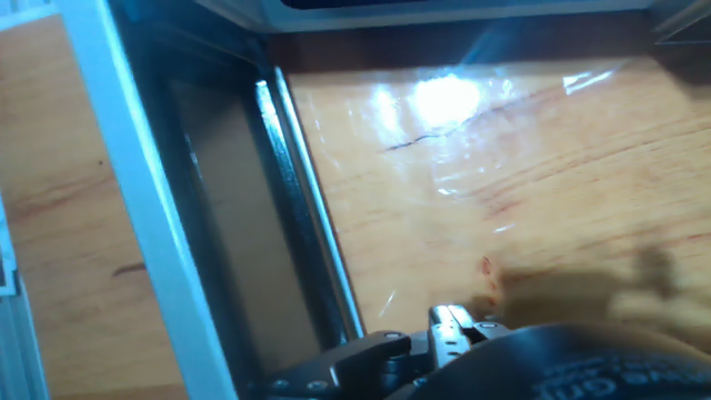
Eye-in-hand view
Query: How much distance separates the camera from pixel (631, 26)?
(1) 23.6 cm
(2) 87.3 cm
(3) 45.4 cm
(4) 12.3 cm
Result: 3
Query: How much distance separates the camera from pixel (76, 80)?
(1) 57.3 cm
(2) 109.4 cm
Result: 1
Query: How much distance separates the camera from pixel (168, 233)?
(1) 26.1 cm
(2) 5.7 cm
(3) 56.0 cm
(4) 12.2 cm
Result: 1
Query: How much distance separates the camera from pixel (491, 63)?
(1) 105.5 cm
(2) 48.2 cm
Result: 2
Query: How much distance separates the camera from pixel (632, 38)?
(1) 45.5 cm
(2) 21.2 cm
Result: 1
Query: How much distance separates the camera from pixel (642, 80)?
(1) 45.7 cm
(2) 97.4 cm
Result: 1
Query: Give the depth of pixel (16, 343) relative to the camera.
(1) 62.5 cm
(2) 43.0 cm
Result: 1
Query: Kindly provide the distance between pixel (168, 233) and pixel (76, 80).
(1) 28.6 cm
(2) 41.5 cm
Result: 2
